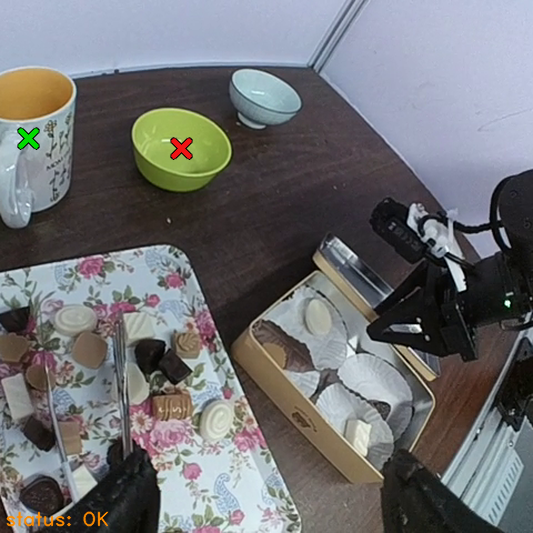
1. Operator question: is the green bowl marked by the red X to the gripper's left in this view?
yes
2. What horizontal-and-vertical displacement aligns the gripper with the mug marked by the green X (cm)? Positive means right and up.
[-19.1, +8.8]
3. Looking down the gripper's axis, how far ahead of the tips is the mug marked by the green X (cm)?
19.8
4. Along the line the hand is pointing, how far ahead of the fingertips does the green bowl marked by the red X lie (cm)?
39.0
